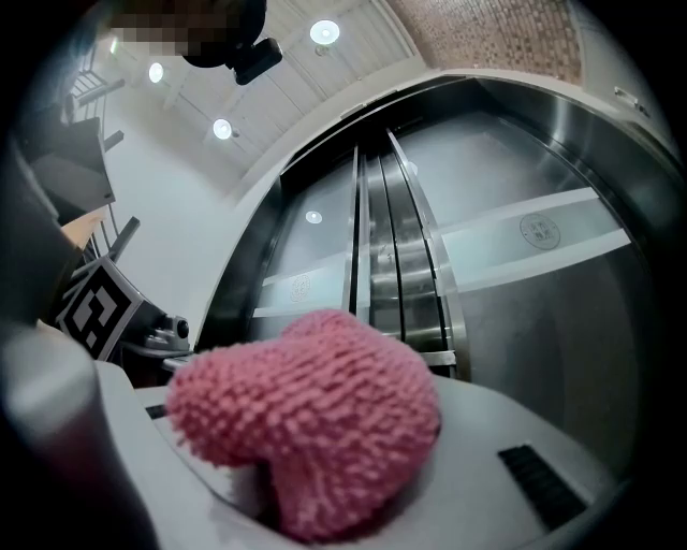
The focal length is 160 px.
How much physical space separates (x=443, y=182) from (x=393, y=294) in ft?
1.667

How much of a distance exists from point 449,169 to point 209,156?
576.4cm

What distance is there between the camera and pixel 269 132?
3189 millimetres

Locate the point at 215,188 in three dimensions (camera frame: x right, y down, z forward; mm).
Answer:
(-3401, -2303, 3378)

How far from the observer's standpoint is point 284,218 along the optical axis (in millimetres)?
1245

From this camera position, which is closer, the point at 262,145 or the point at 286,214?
the point at 286,214

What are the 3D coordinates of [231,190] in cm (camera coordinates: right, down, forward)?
(-314.3, -237.6, 376.5)

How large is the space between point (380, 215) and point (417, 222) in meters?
0.160

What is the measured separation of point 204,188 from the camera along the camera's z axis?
123.08 inches

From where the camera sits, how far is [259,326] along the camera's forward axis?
0.764 metres

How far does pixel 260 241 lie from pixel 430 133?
1343 mm

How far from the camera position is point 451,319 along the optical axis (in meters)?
0.260

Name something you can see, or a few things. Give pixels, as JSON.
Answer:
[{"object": "pink fluffy cloth", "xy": [312, 420]}]

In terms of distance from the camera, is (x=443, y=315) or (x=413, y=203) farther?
(x=413, y=203)

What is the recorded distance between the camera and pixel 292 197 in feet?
4.663

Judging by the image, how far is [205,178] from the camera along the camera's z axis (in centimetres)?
314.7

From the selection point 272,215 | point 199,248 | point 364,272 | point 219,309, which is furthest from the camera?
point 199,248

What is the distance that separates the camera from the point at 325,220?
85.6 centimetres
